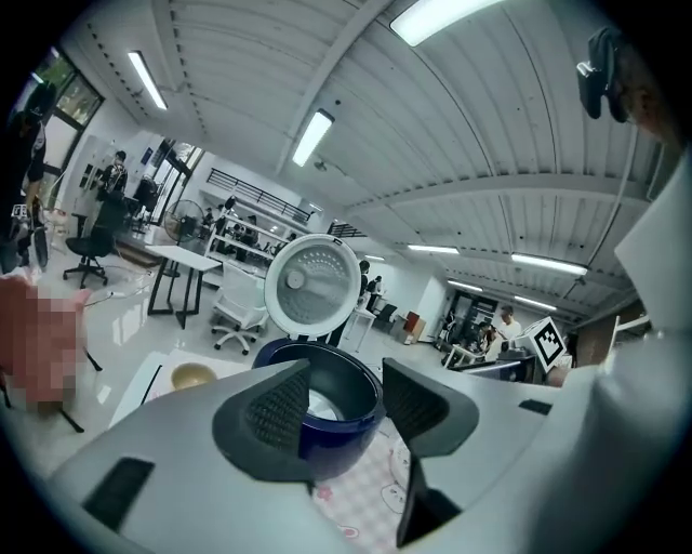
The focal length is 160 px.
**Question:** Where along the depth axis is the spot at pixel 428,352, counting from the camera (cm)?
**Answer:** ~447.0 cm

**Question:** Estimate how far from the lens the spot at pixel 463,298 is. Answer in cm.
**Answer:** ~481.7 cm

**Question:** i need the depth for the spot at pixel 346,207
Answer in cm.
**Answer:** ~395.8 cm

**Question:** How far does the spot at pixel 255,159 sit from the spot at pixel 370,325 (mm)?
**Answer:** ~4270 mm

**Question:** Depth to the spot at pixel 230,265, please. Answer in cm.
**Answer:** ~141.2 cm

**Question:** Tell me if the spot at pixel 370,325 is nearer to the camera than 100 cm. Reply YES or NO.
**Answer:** NO

